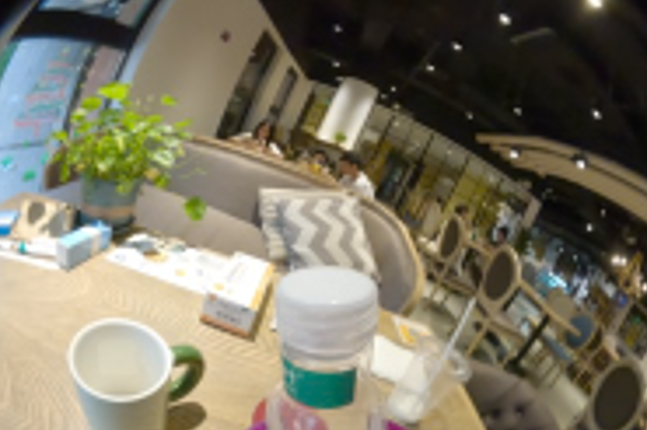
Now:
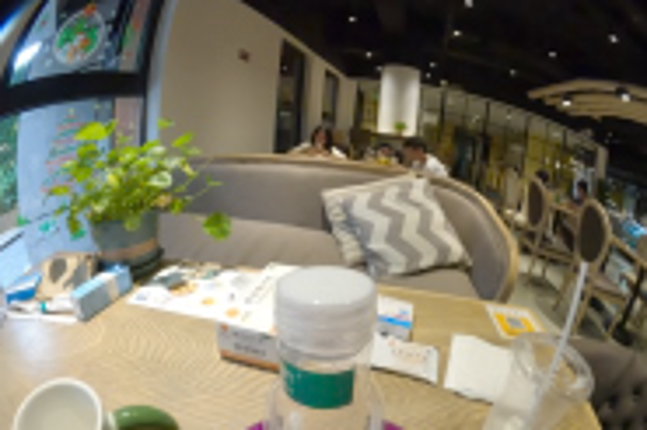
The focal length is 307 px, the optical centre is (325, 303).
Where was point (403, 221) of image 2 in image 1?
[329, 233]
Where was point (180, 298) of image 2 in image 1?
[154, 265]
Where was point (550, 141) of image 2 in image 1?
[484, 184]
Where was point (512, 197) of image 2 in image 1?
[429, 227]
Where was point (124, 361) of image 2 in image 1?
[115, 313]
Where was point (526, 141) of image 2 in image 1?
[458, 178]
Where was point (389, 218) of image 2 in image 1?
[317, 227]
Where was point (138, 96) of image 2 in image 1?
[121, 50]
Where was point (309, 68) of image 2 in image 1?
[276, 61]
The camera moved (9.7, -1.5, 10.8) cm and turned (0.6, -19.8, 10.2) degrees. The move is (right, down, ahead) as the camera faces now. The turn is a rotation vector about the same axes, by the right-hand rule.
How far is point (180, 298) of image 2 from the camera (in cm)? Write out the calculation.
In image 1: (154, 265)
Lens distortion: too large to triangulate
Estimated depth ≈ 43.0 cm
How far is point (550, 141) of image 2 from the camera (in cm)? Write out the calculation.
In image 1: (484, 184)
Lens distortion: too large to triangulate
Estimated depth ≈ 421.9 cm
